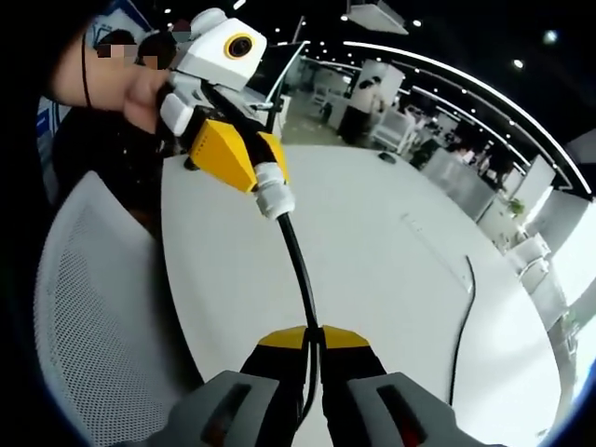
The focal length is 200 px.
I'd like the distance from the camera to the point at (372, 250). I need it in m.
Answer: Roughly 0.39 m
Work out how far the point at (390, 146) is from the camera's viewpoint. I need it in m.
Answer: Roughly 2.44 m
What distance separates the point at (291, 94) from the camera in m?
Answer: Roughly 4.15 m
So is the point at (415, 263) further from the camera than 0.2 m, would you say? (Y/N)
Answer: Y
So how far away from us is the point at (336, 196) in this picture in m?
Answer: Roughly 0.50 m
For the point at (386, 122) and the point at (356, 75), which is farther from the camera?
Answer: The point at (356, 75)
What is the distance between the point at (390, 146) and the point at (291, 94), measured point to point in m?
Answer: Roughly 3.28 m
